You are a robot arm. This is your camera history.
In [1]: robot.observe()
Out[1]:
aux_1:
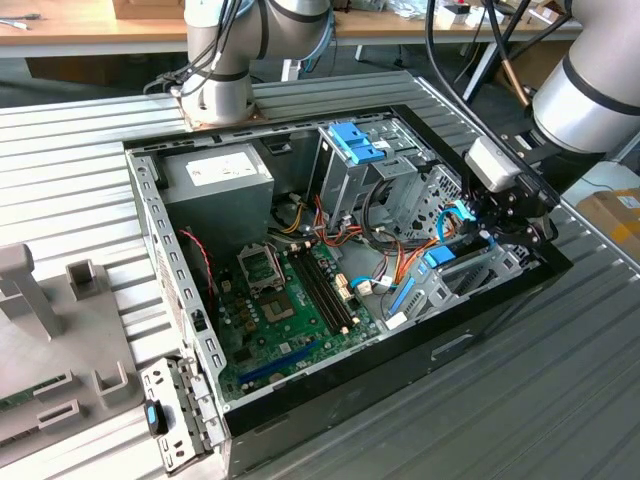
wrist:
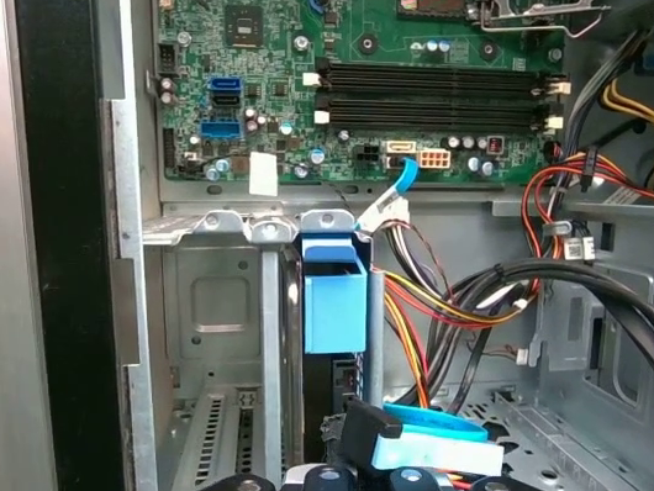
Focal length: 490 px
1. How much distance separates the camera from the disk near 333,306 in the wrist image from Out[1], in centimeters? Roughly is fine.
16
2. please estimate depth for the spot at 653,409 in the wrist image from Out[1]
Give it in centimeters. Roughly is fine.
24
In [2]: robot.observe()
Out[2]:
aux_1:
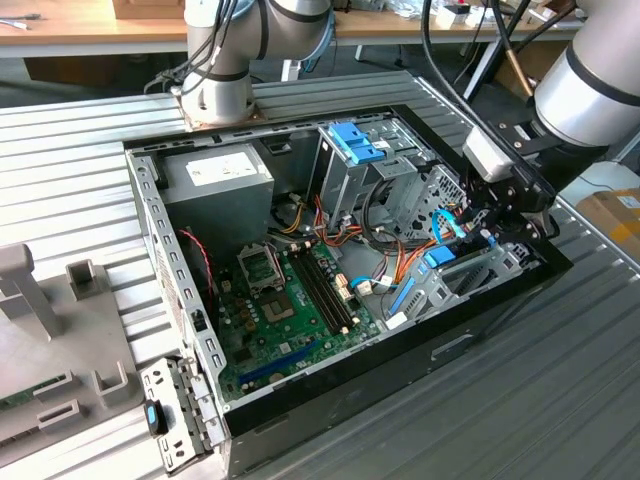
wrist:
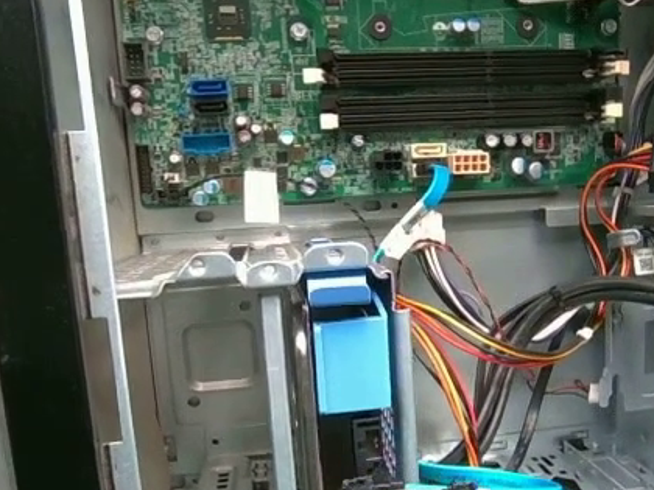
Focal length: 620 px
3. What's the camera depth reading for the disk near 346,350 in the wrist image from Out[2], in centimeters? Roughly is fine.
17
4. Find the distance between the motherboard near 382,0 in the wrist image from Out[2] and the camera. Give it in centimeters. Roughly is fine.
30
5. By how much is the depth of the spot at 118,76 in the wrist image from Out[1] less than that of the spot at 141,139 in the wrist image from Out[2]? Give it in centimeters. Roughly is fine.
16
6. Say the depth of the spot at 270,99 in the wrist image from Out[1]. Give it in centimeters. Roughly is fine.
29
